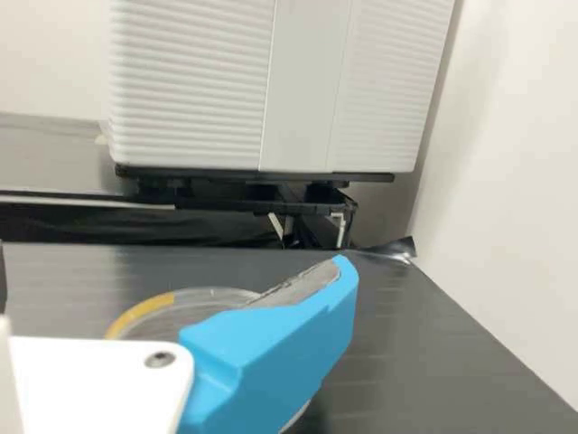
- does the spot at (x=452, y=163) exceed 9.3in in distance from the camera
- Yes.
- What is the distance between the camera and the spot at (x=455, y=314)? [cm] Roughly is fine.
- The spot at (x=455, y=314) sits about 26cm away.
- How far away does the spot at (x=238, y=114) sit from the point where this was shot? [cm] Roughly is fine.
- The spot at (x=238, y=114) sits about 35cm away.
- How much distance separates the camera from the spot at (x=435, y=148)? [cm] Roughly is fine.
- 46cm, roughly.
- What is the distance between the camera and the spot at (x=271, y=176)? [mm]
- Roughly 397mm.
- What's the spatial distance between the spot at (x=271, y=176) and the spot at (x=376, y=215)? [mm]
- My estimate is 230mm.
